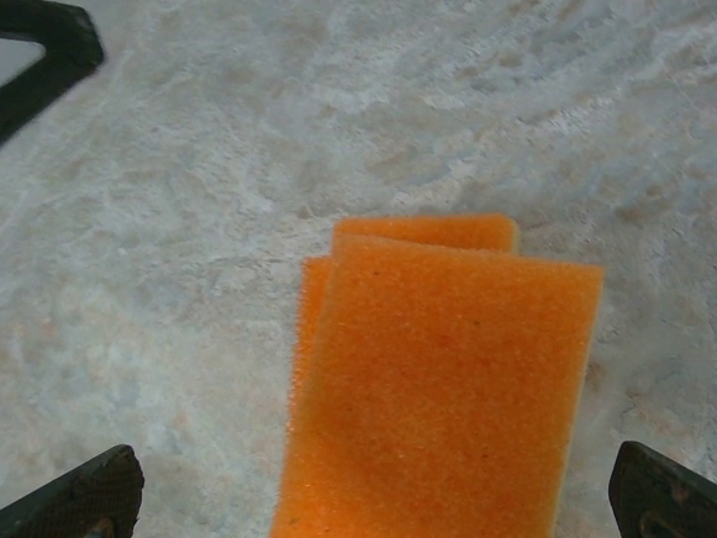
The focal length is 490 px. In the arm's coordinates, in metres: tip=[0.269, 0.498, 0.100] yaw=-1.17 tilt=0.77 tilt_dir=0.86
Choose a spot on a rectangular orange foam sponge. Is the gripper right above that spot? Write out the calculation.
Rectangular orange foam sponge: at (426, 457)
Where the gripper would land: (415, 458)
Gap right in the image ≈ 0.003 m
Gap up in the image ≈ 0.001 m
Image right, in the arm's axes = (cos(yaw), sin(yaw)) = (cos(-1.17), sin(-1.17)) = (0.390, -0.921)
Image up, in the arm's axes = (-sin(yaw), cos(yaw)) = (0.921, 0.390)
Move = gap right × image right + gap up × image up = 0.003 × (0.390, -0.921) + 0.001 × (0.921, 0.390) = (0.002, -0.002) m
Goal = tip + move = (0.269, 0.498) + (0.002, -0.002) = (0.271, 0.496) m
Length of the move = √(0.002² + (-0.002)²) = 0.003 m
Lined up (within 0.02 m)? 0.003 < 0.02, so yes
